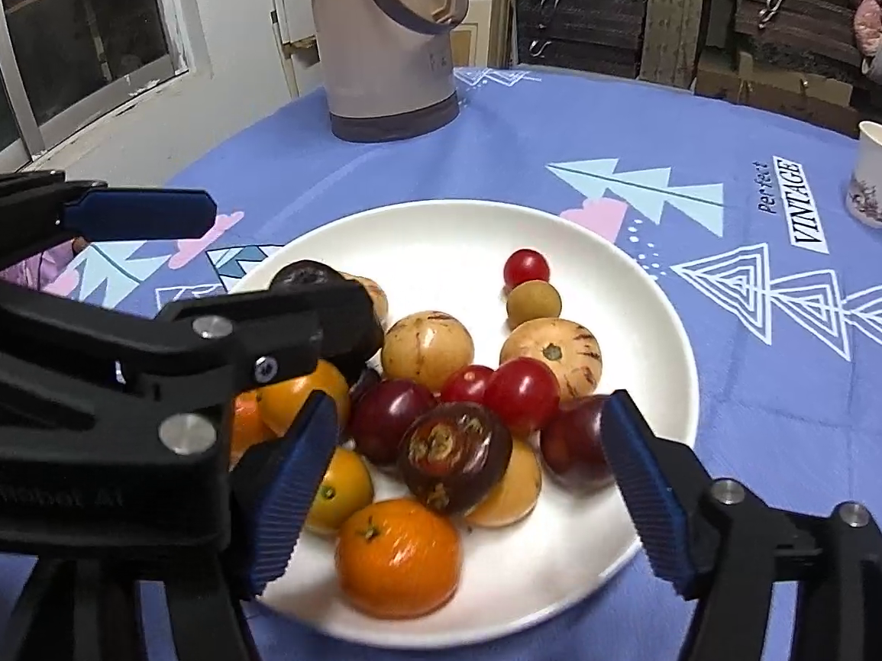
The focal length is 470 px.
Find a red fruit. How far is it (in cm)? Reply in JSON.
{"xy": [523, 389], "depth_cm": 17.7}
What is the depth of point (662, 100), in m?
0.534
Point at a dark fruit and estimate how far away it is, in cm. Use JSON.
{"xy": [456, 451], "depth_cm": 15.1}
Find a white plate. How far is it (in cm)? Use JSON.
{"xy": [434, 255], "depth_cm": 30.1}
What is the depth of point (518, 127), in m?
0.481
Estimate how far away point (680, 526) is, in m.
0.069
